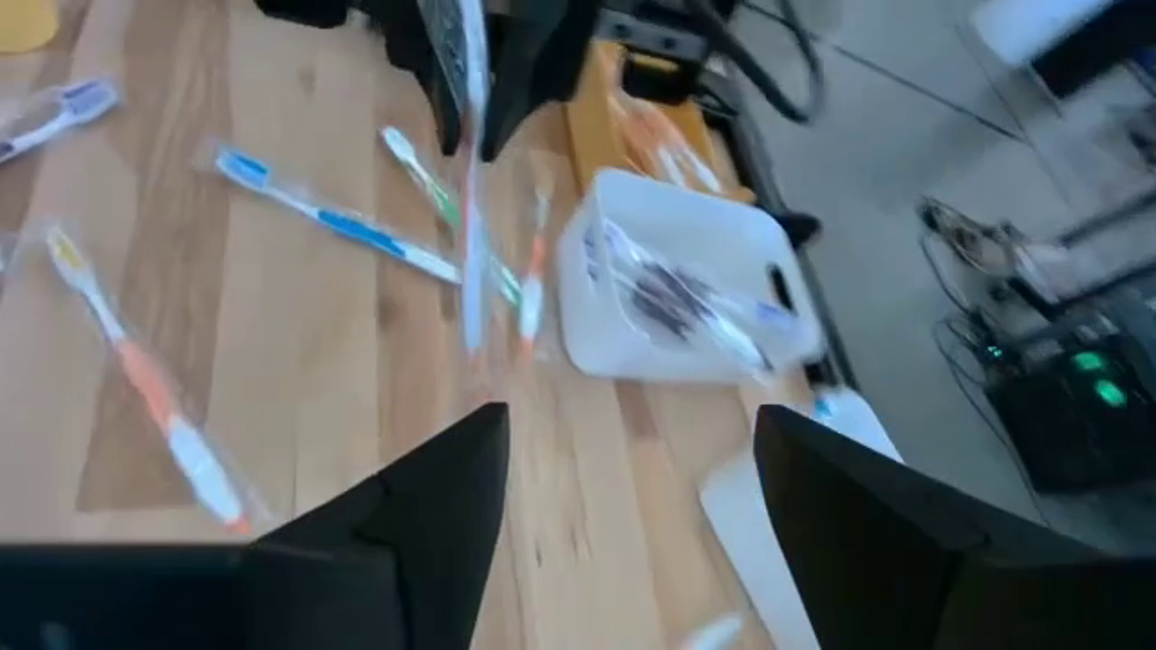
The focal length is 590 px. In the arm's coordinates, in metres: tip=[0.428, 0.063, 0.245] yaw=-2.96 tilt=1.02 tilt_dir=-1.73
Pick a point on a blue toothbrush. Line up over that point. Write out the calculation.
Blue toothbrush: at (235, 163)
Going straight down, the gripper lands at: (363, 603)
Gap right in the picture ≈ -0.127 m
Gap up in the picture ≈ 0.238 m
Picture right, in the arm's axes = (cos(yaw), sin(yaw)) = (cos(-2.96), sin(-2.96)) = (-0.984, -0.181)
Picture up, in the arm's axes = (-sin(yaw), cos(yaw)) = (0.181, -0.984)
Move = gap right × picture right + gap up × picture up = -0.127 × (-0.984, -0.181) + 0.238 × (0.181, -0.984) = (0.168, -0.211) m
Goal = tip + move = (0.428, 0.063) + (0.168, -0.211) = (0.596, -0.148) m
Length of the move = √(0.168² + (-0.211)²) = 0.270 m
Lined up to begin with (within 0.02 m)? 0.270 ≥ 0.02, so no
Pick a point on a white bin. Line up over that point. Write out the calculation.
White bin: at (716, 235)
Going straight down, the gripper lands at: (363, 603)
Gap right in the picture ≈ 0.229 m
Gap up in the picture ≈ 0.300 m
Picture right, in the arm's axes = (cos(yaw), sin(yaw)) = (cos(-2.96), sin(-2.96)) = (-0.984, -0.181)
Picture up, in the arm's axes = (-sin(yaw), cos(yaw)) = (0.181, -0.984)
Move = gap right × picture right + gap up × picture up = 0.229 × (-0.984, -0.181) + 0.300 × (0.181, -0.984) = (-0.171, -0.337) m
Goal = tip + move = (0.428, 0.063) + (-0.171, -0.337) = (0.257, -0.274) m
Length of the move = √((-0.171)² + (-0.337)²) = 0.378 m
Lined up to begin with (within 0.02 m)? 0.378 ≥ 0.02, so no
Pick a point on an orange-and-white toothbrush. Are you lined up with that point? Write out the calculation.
Orange-and-white toothbrush: at (214, 490)
Going straight down, the gripper lands at: (363, 603)
Gap right in the picture ≈ -0.081 m
Gap up in the picture ≈ 0.045 m
Picture right, in the arm's axes = (cos(yaw), sin(yaw)) = (cos(-2.96), sin(-2.96)) = (-0.984, -0.181)
Picture up, in the arm's axes = (-sin(yaw), cos(yaw)) = (0.181, -0.984)
Move = gap right × picture right + gap up × picture up = -0.081 × (-0.984, -0.181) + 0.045 × (0.181, -0.984) = (0.088, -0.030) m
Goal = tip + move = (0.428, 0.063) + (0.088, -0.030) = (0.516, 0.033) m
Length of the move = √(0.088² + (-0.030)²) = 0.093 m
Lined up (within 0.02 m)? 0.093 ≥ 0.02, so no
